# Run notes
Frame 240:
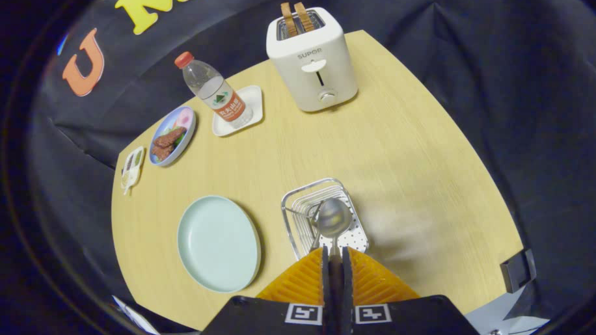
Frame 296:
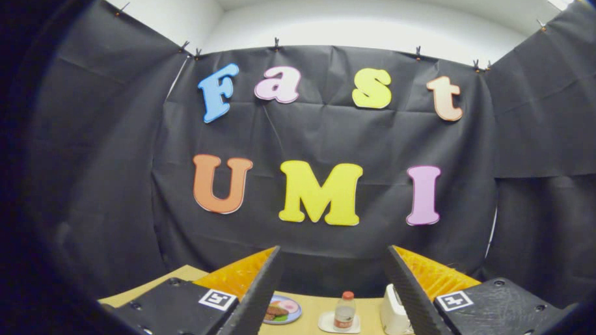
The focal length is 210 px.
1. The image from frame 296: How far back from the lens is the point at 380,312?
About 21.6in from the camera.
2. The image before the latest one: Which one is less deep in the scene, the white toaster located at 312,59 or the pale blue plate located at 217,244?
The white toaster is closest.
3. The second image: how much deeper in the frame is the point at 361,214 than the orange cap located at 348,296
Depth difference is 15.9in.
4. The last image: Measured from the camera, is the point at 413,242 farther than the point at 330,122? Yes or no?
No.
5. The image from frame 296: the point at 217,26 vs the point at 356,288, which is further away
The point at 217,26 is more distant.
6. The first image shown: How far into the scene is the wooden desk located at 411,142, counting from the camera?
11.6in.
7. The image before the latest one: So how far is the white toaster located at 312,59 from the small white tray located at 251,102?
They're about 9.6in apart.
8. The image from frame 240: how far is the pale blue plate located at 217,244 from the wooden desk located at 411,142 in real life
Straight line: 15.3in.
